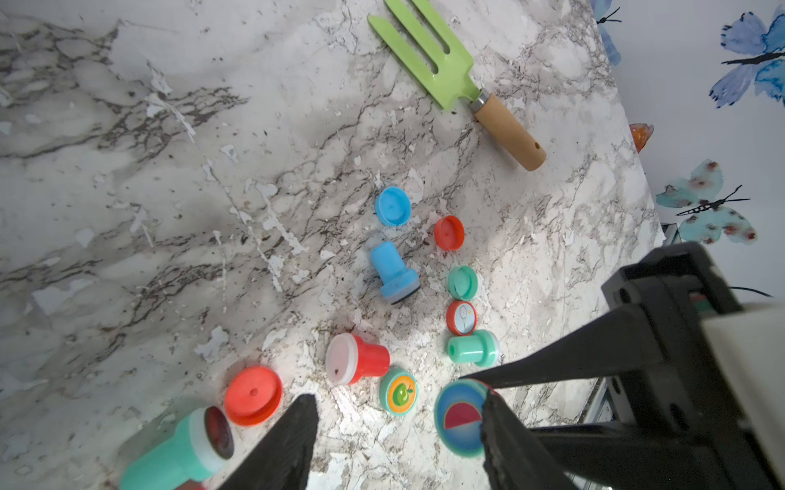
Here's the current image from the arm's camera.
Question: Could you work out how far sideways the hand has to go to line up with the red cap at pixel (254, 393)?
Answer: left 2.9 in

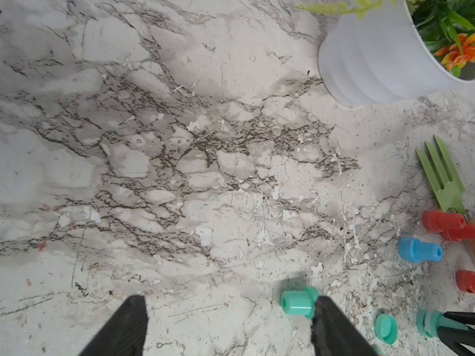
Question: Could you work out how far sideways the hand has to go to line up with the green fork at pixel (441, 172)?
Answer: right 11.9 in

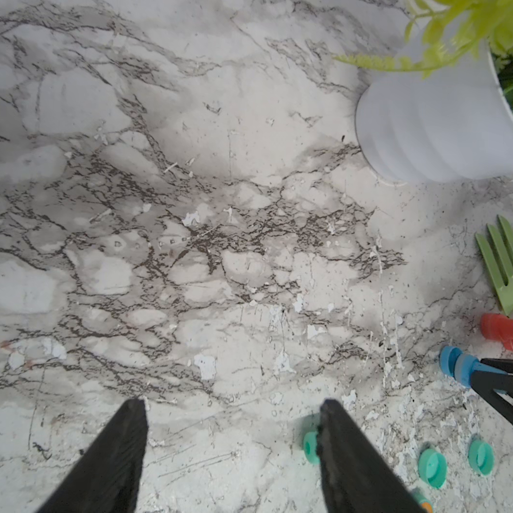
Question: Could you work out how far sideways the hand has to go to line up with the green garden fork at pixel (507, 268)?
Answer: right 12.2 in

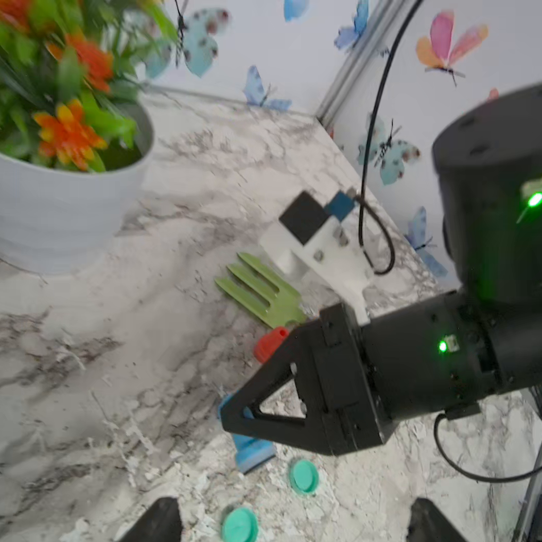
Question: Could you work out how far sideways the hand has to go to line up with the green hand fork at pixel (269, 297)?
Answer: left 0.9 in

